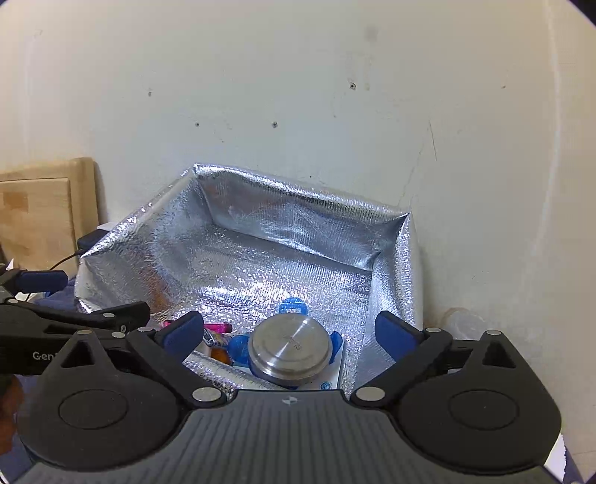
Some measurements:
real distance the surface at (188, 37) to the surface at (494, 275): 59.3 centimeters.
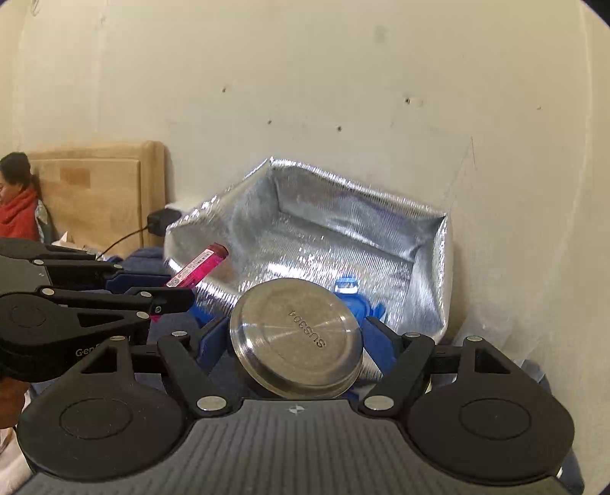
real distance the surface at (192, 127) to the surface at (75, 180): 48.0 centimeters.
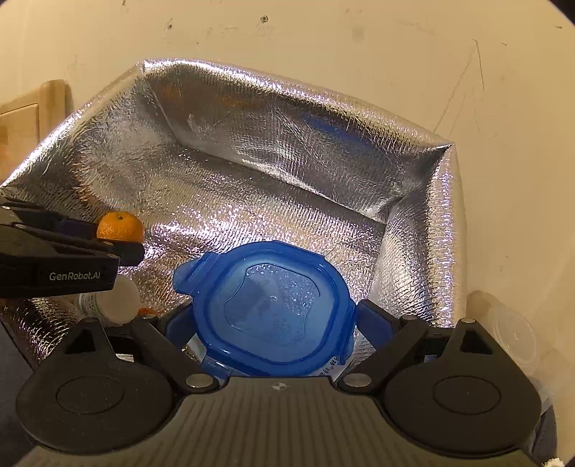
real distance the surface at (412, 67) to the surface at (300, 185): 15.7 centimeters.
